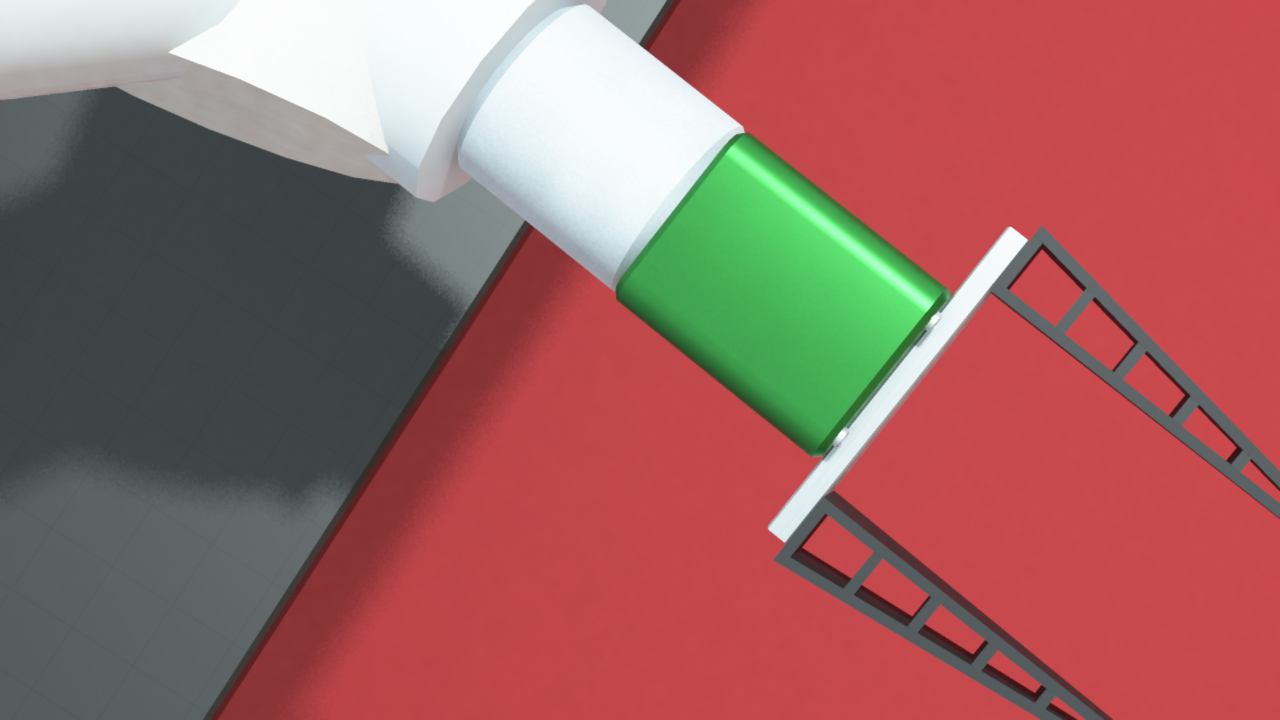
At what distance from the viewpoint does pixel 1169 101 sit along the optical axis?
57.01 inches

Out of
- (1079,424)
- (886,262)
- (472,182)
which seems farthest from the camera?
(1079,424)

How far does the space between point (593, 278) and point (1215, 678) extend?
443mm

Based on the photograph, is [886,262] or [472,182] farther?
[472,182]

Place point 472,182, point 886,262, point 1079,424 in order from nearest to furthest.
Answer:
point 886,262
point 472,182
point 1079,424

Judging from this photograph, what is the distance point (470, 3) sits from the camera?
0.542 meters

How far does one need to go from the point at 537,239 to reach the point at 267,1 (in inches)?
34.92

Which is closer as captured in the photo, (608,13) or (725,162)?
(725,162)

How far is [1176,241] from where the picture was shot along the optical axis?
1.440 m

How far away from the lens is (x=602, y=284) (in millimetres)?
1420

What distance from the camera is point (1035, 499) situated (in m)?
1.420

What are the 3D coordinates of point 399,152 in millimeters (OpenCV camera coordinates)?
(-57, -49, 557)

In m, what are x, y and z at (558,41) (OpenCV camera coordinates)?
(-0.019, -0.075, 0.554)

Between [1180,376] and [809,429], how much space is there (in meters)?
0.086

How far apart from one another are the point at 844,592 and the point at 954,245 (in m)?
0.903

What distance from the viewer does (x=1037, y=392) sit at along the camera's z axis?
142.7cm

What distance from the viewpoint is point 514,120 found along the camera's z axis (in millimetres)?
552

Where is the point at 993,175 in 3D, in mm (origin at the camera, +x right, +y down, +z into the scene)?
(215, -112, 1438)

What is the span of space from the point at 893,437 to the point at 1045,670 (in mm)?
871

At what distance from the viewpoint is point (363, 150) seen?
0.568 meters

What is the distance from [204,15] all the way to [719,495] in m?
0.908

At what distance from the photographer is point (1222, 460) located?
540mm
